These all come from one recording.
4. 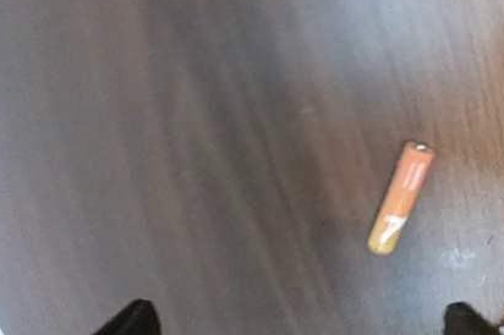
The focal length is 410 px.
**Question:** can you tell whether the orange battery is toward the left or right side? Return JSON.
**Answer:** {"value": "right"}

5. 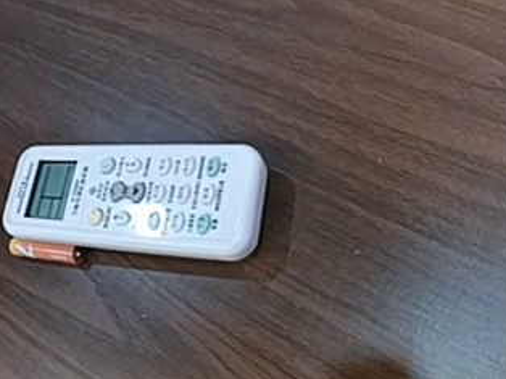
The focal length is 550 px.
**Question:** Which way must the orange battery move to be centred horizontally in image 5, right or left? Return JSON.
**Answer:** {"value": "right"}

